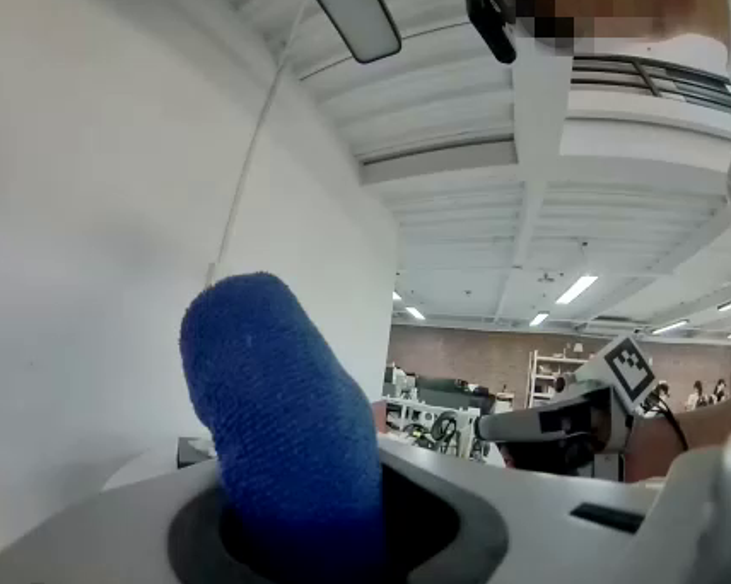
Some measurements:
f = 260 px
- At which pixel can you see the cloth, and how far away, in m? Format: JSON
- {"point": [277, 412], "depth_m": 0.06}
